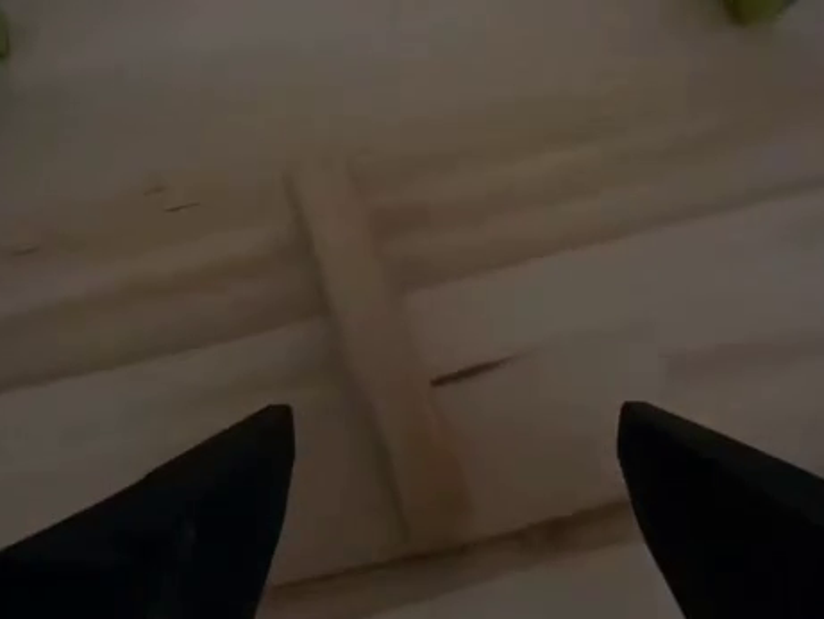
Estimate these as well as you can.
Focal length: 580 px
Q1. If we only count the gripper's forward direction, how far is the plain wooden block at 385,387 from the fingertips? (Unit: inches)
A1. approximately 0.9 in

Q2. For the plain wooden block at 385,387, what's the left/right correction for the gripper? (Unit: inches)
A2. 0.6 in left

